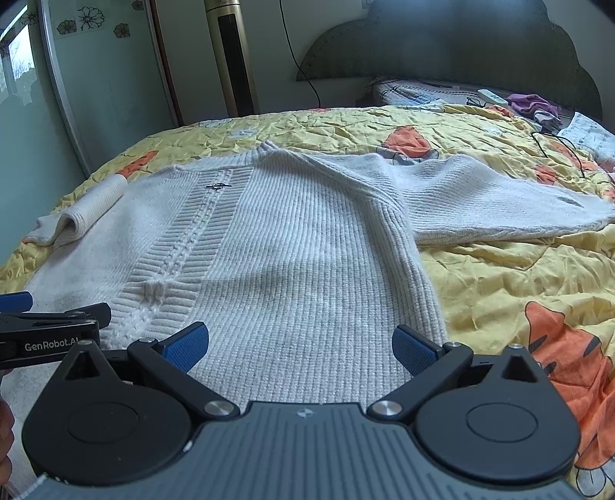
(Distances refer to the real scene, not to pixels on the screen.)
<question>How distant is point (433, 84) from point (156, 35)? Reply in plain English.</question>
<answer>Estimated: 1.520 m.</answer>
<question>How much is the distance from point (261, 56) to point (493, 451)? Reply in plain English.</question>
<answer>Somewhere around 1.573 m.</answer>
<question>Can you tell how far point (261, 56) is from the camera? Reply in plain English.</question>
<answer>About 1.180 m from the camera.</answer>
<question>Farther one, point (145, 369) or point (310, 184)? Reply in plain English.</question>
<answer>Point (310, 184) is further away.</answer>
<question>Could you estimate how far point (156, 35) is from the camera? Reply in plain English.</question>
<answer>Point (156, 35) sits about 1.090 m away.</answer>
